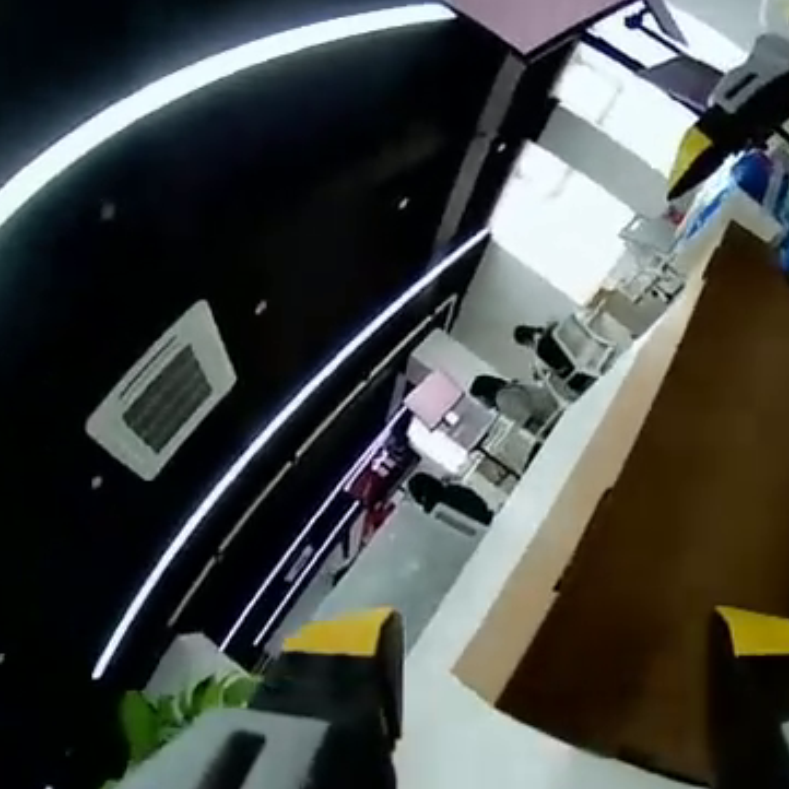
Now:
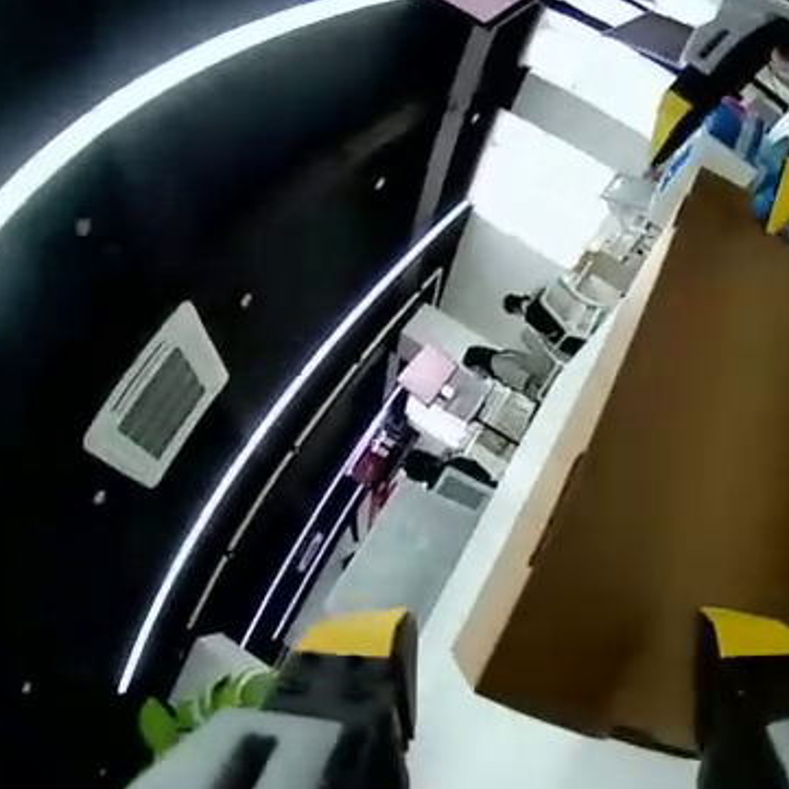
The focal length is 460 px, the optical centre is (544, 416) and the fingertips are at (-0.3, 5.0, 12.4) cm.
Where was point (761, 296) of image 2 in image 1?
[780, 348]
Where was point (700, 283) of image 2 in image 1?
[727, 336]
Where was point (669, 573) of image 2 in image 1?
[677, 605]
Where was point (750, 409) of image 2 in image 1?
[764, 455]
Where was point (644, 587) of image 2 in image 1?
[653, 617]
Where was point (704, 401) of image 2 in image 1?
[722, 445]
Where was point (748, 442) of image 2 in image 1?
[761, 485]
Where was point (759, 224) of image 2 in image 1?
[783, 276]
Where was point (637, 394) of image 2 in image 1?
[662, 436]
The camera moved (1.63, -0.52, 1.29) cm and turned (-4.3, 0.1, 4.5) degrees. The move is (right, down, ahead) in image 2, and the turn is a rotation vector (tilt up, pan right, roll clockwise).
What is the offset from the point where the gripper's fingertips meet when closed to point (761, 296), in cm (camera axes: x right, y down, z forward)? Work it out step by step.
Same point in image 1: (780, 348)
Lens distortion: too large to triangulate
Depth by eye ≈ 21.0 cm
Right of the camera ≈ 11.0 cm
Down from the camera ≈ -6.1 cm
Offset = (right, down, depth) - fingertips = (11.0, -6.1, 21.0) - (-0.3, 5.0, 12.4) = (11.3, -11.1, 8.6) cm
Between the fingers? no
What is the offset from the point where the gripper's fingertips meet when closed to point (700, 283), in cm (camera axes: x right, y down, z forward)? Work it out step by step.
Same point in image 1: (727, 336)
Lens distortion: too large to triangulate
Depth by eye ≈ 19.1 cm
Right of the camera ≈ 6.9 cm
Down from the camera ≈ -6.0 cm
Offset = (right, down, depth) - fingertips = (6.9, -6.0, 19.1) - (-0.3, 5.0, 12.4) = (7.2, -11.0, 6.7) cm
Between the fingers? no
